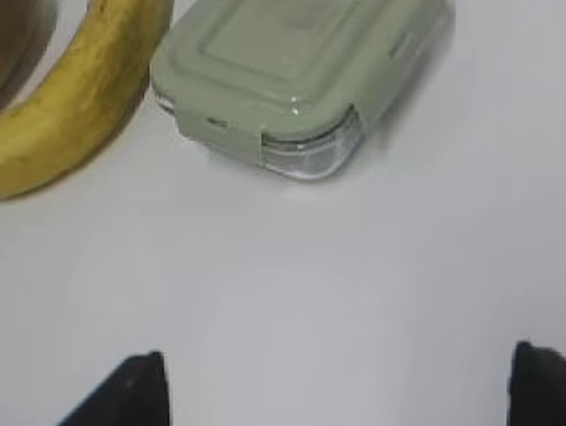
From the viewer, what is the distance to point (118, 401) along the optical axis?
10.3 cm

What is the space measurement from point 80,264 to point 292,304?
4.14 inches

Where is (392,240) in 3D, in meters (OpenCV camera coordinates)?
(0.049, 0.013, 0.397)

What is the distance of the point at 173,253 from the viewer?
414 mm

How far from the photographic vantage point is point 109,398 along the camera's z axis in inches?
4.08

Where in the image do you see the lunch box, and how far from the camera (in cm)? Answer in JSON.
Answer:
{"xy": [300, 9], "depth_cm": 40.8}

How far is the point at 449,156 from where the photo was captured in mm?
418

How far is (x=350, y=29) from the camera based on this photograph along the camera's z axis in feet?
1.292

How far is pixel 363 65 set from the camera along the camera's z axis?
385mm

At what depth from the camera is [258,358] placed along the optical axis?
14.75 inches

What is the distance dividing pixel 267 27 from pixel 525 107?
131 millimetres

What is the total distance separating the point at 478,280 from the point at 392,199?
0.059 m

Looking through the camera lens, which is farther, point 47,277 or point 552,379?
point 47,277

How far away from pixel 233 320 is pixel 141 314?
42mm

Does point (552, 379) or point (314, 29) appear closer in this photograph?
point (552, 379)

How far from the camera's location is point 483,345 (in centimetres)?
35.9

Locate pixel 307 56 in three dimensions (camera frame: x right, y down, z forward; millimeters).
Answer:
(11, -68, 388)

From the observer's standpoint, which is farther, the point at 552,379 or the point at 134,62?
the point at 134,62
